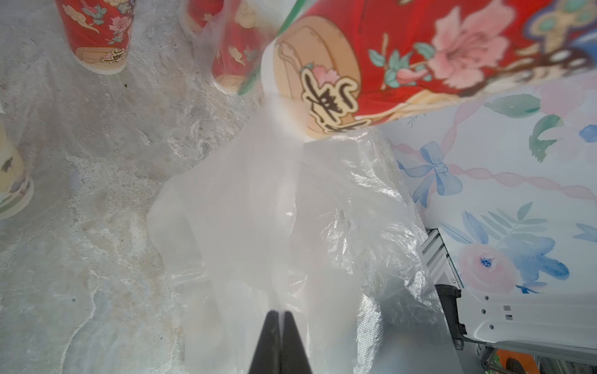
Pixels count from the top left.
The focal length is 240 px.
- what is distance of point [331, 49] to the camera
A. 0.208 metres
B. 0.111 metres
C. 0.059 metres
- B
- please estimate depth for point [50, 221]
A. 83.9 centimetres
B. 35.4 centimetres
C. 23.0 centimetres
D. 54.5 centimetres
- C
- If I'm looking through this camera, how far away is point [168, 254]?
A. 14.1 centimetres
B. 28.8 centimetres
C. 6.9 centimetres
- B
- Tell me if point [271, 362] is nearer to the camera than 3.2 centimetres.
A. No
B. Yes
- A
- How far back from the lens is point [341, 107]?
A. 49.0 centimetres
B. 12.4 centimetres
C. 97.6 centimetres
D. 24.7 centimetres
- B
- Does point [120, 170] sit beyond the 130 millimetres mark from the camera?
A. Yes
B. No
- A
